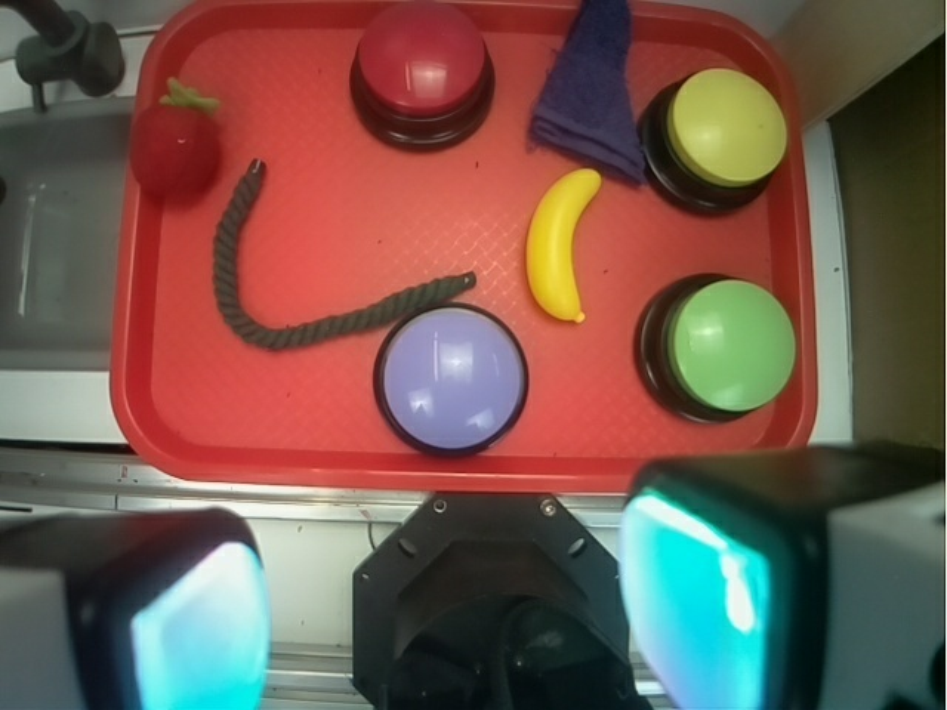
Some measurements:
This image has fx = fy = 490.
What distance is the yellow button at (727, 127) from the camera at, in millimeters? Around 259 millimeters.
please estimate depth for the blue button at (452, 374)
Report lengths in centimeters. Around 25 centimeters.
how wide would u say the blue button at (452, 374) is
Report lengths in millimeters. Around 80 millimeters.
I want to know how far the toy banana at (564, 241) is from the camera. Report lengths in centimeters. Around 27 centimeters.
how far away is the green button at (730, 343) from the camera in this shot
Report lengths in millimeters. Around 253 millimeters.
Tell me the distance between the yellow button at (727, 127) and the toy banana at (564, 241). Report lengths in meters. Around 0.11 meters.
